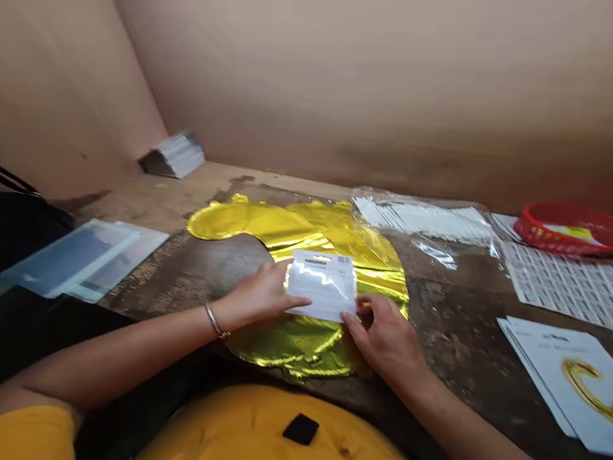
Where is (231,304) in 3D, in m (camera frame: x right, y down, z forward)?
(-0.088, 0.117, 0.227)

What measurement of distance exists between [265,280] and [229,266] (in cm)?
12.9

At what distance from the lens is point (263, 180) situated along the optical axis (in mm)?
587

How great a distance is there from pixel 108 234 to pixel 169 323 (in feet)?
1.071

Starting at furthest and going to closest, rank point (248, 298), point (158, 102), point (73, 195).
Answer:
point (158, 102) → point (73, 195) → point (248, 298)

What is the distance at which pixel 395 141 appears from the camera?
503 mm

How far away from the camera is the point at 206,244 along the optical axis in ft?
1.279

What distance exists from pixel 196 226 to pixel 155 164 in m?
0.330

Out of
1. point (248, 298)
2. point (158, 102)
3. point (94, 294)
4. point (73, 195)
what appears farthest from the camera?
point (158, 102)

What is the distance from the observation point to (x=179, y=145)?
497mm

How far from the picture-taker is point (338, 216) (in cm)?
51.9

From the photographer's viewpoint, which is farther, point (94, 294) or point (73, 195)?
point (73, 195)

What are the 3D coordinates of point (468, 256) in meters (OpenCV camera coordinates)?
(0.326, 0.073, 0.500)

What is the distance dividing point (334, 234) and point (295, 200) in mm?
164

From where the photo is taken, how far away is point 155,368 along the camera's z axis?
18.3cm

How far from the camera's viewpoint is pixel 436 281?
43.7cm

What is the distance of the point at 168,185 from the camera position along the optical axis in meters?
0.505

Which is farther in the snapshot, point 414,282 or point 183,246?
point 414,282

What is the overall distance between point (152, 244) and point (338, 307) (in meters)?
0.379

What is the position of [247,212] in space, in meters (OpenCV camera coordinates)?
(-0.146, -0.058, 0.481)

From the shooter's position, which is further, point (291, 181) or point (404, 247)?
point (291, 181)

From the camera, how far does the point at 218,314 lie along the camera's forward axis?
0.212 meters

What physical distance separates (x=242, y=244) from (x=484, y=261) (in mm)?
504
